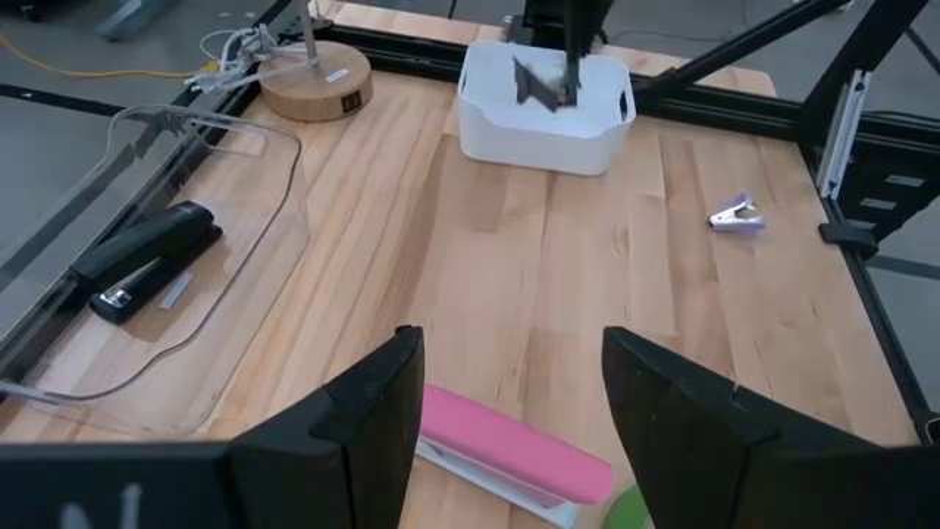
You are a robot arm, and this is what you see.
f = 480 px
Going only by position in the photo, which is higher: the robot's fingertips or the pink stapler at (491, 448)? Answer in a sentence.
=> The robot's fingertips are higher in the photo.
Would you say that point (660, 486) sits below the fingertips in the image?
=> Yes.
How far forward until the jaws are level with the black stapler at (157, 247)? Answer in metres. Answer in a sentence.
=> The along-axis distance from the fingertips to the black stapler at (157, 247) works out to 0.291 metres.
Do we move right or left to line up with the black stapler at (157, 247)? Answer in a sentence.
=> To bring the tool in line with the black stapler at (157, 247), nudge it left.
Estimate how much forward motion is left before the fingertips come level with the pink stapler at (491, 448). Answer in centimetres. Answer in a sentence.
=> For the fingertips to be even with the pink stapler at (491, 448), the arm must advance 14.4 centimetres.
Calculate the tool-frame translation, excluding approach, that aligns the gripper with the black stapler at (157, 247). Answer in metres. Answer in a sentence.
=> In the gripper's own frame, pointing the fingers straight at the black stapler at (157, 247) calls for a shift of 0.284 metres left and 0.066 metres down.
